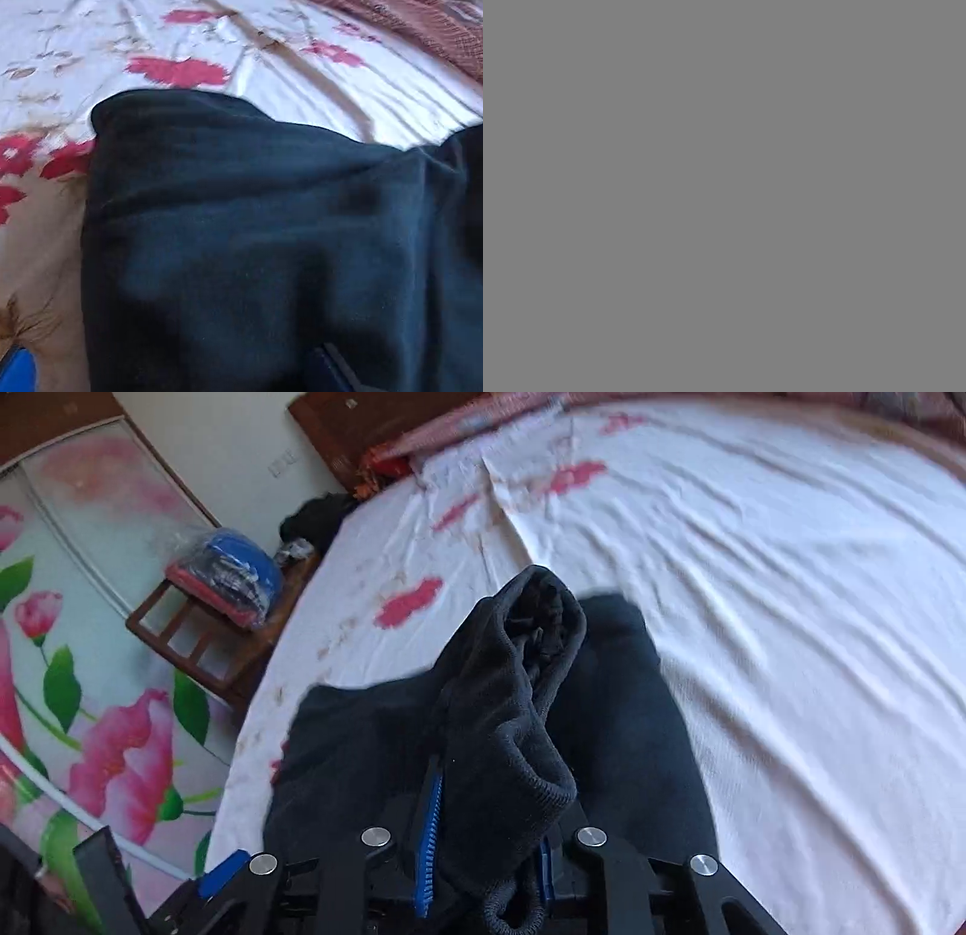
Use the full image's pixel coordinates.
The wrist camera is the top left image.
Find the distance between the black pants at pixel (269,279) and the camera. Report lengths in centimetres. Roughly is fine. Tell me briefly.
The depth of the black pants at pixel (269,279) is 13 centimetres.

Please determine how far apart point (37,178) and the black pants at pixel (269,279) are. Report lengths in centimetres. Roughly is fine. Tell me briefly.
Going straight from point (37,178) to the black pants at pixel (269,279) covers 16 centimetres.

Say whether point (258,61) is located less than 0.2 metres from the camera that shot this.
No.

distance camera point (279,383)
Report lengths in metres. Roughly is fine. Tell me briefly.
Seen from the camera, point (279,383) lies at a depth of 0.11 metres.

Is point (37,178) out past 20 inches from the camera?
No.

